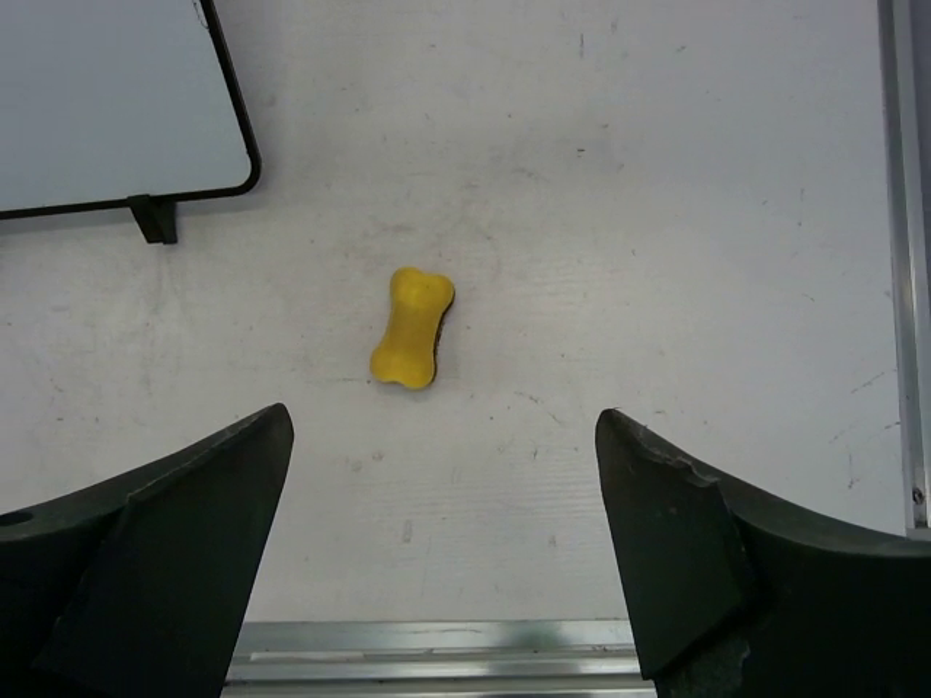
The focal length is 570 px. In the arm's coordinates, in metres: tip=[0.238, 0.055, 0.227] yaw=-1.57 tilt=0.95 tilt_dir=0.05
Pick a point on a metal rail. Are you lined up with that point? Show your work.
Metal rail: pixel (438, 656)
Spot straight below the gripper: (478, 403)
Error right in the image ≈ -0.024 m
Error up in the image ≈ -0.165 m
Image right, in the arm's axes = (cos(yaw), sin(yaw)) = (cos(-1.57), sin(-1.57)) = (0.001, -1.000)
Image up, in the arm's axes = (-sin(yaw), cos(yaw)) = (1.000, 0.001)
Move = error right * image right + error up * image up = -0.024 * (0.001, -1.000) + (-0.165) * (1.000, 0.001) = (-0.165, 0.024) m
Goal = tip + move = (0.238, 0.055) + (-0.165, 0.024) = (0.073, 0.079) m
Length of the move = sqrt((-0.165)^2 + 0.024^2) = 0.167 m
Lined up (within 0.02 m)? 0.167 >= 0.02, so no
